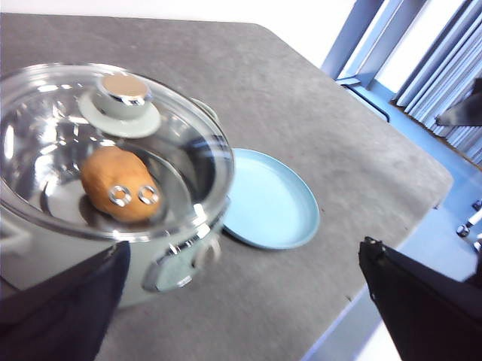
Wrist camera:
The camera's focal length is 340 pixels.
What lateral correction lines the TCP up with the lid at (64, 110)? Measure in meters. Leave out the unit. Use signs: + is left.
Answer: 0.199
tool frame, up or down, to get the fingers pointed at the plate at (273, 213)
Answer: down
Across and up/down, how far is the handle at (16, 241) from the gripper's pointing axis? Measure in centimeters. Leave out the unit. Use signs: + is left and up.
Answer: [16.8, -5.7]
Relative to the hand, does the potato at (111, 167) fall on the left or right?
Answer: left
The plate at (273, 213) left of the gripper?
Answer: nope
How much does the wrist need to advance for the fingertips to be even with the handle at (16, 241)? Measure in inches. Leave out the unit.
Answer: 4.1
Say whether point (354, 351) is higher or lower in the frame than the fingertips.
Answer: lower
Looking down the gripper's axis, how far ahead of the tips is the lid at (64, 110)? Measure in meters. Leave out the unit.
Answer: 0.264
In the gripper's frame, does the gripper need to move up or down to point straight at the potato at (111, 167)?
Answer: down
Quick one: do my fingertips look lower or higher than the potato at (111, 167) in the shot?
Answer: lower
